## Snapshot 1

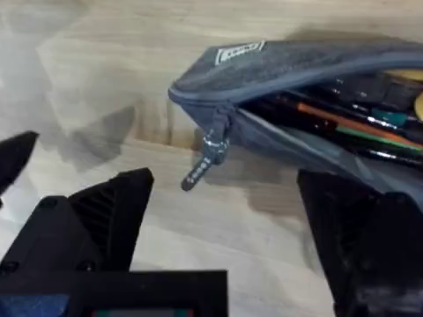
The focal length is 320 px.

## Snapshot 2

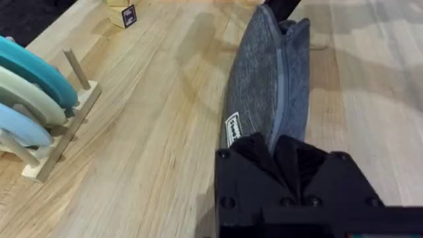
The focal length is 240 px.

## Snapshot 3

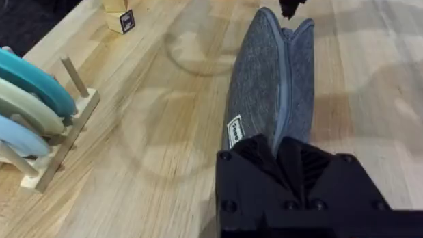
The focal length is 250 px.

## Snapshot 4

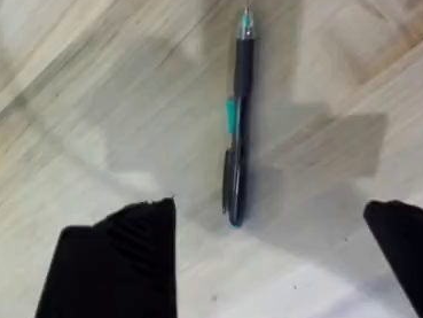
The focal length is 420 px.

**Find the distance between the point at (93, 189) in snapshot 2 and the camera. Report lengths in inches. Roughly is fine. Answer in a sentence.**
The point at (93, 189) in snapshot 2 sits 9 inches from the camera.

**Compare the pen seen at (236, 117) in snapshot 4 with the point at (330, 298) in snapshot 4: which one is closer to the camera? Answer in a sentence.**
Measured from the camera, the closer of the pen seen at (236, 117) in snapshot 4 and the point at (330, 298) in snapshot 4 is the pen seen at (236, 117) in snapshot 4.

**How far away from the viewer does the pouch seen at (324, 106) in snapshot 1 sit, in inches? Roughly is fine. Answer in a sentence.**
From the look of it, the pouch seen at (324, 106) in snapshot 1 is 9 inches from the camera.

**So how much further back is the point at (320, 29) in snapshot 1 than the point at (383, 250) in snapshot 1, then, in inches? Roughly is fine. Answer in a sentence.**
From the camera, the point at (320, 29) in snapshot 1 is more distant than the point at (383, 250) in snapshot 1 by 6 inches.

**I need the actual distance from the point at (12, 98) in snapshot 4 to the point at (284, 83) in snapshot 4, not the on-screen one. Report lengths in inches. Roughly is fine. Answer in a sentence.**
The distance from the point at (12, 98) in snapshot 4 to the point at (284, 83) in snapshot 4 is 7 inches.

